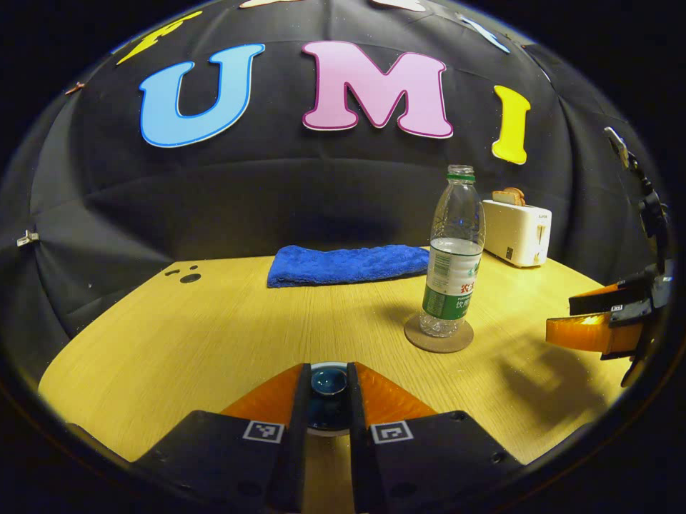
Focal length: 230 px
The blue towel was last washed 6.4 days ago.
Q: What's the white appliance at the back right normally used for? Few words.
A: toasting bread
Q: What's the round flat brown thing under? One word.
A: bottle
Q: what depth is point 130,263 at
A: Approx. 462 millimetres
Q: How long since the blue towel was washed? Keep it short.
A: 6.4 days
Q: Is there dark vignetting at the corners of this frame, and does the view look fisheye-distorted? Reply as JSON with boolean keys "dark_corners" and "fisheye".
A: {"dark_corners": true, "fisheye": true}
